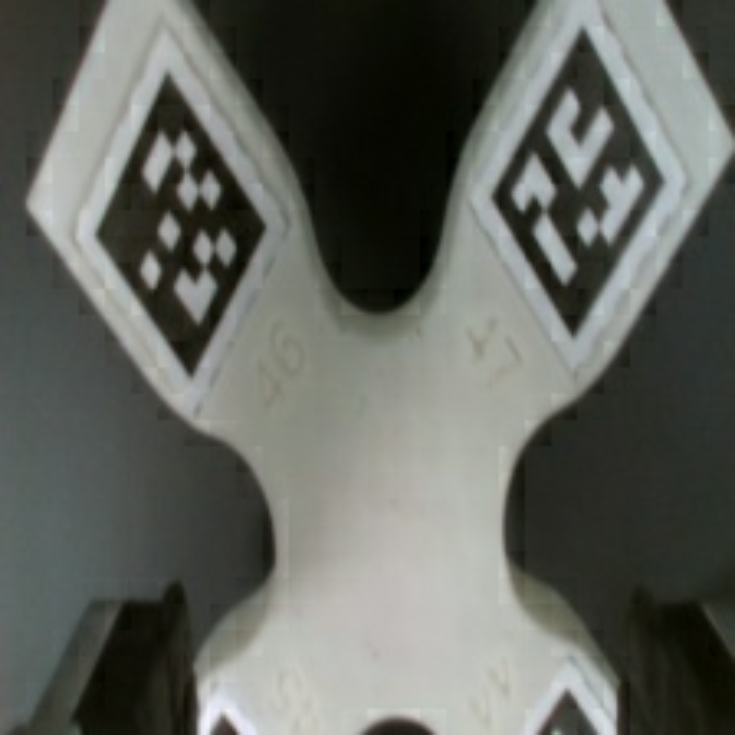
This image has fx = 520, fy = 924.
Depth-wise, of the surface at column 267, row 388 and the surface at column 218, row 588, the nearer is the surface at column 267, row 388.
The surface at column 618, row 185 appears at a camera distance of 8.3 cm.
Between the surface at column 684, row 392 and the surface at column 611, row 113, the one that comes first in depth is the surface at column 611, row 113.
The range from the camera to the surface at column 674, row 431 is 13.0 cm.
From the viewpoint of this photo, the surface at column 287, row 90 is 11.8 cm away.
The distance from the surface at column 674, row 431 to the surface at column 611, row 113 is 6.9 cm.
